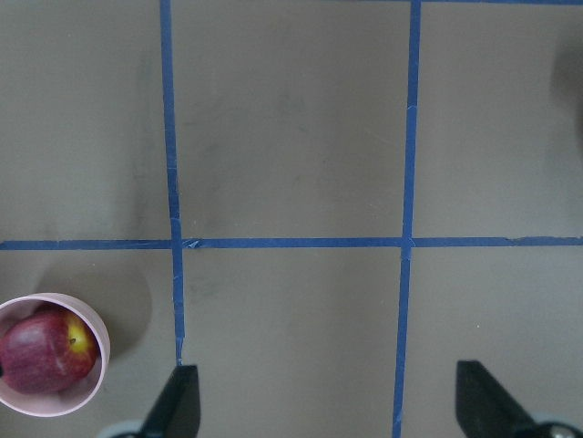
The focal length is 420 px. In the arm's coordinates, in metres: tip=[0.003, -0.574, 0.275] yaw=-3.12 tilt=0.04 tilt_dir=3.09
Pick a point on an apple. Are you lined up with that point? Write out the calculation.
Apple: at (49, 350)
Going straight down, the gripper lands at: (296, 248)
Error right in the picture ≈ -0.225 m
Error up in the picture ≈ -0.077 m
Picture right, in the arm's axes = (cos(yaw), sin(yaw)) = (cos(-3.12), sin(-3.12)) = (-1.000, -0.022)
Picture up, in the arm's axes = (-sin(yaw), cos(yaw)) = (0.022, -1.000)
Move = error right × picture right + error up × picture up = -0.225 × (-1.000, -0.022) + (-0.077) × (0.022, -1.000) = (0.223, 0.082) m
Goal = tip + move = (0.003, -0.574) + (0.223, 0.082) = (0.226, -0.492) m
Length of the move = √(0.223² + 0.082²) = 0.238 m
Lined up (within 0.02 m)? 0.238 ≥ 0.02, so no
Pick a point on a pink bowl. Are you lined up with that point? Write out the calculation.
Pink bowl: at (67, 401)
Going straight down, the gripper lands at: (296, 248)
Error right in the picture ≈ -0.224 m
Error up in the picture ≈ -0.136 m
Picture right, in the arm's axes = (cos(yaw), sin(yaw)) = (cos(-3.12), sin(-3.12)) = (-1.000, -0.022)
Picture up, in the arm's axes = (-sin(yaw), cos(yaw)) = (0.022, -1.000)
Move = error right × picture right + error up × picture up = -0.224 × (-1.000, -0.022) + (-0.136) × (0.022, -1.000) = (0.221, 0.141) m
Goal = tip + move = (0.003, -0.574) + (0.221, 0.141) = (0.224, -0.433) m
Length of the move = √(0.221² + 0.141²) = 0.262 m
Lined up (within 0.02 m)? 0.262 ≥ 0.02, so no
